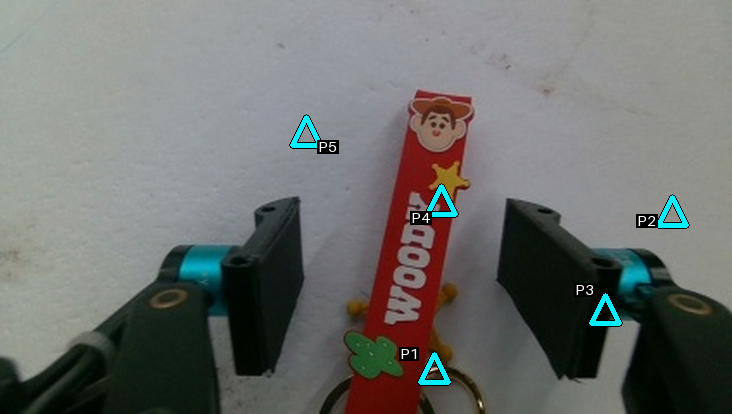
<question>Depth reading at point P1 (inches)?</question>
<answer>3.9</answer>
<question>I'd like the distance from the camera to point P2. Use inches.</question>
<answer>4.4</answer>
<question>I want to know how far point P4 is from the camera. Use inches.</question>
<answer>3.8</answer>
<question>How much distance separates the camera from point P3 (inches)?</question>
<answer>2.5</answer>
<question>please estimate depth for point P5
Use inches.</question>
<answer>4.7</answer>
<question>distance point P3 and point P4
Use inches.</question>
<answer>1.7</answer>
